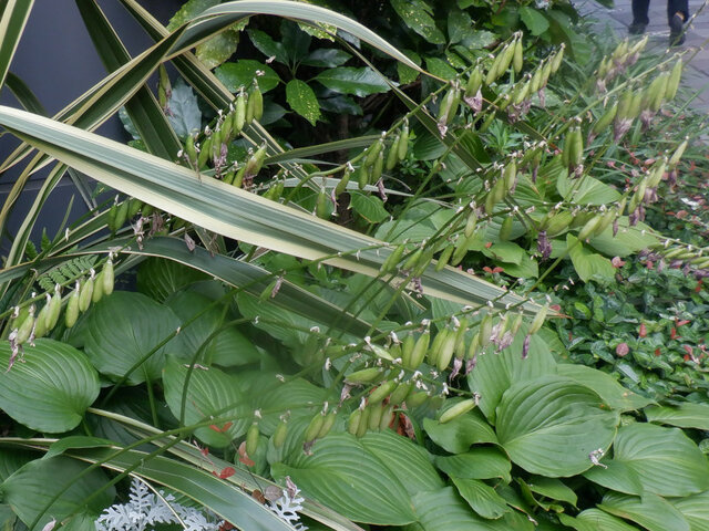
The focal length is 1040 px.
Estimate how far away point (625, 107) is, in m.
1.111
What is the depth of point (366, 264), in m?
1.176
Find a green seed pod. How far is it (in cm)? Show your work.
Location: (53, 310)
Opposite edges: (49, 330), (58, 284)
Span in the image = √((58 − 49)² + (330 − 284)²) = 47 px
Actual span ≈ 4.4 cm
Depth = focal length × actual span / span in the image = 1040 × 4.4 / 47 = 97.4 cm
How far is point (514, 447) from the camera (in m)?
1.392
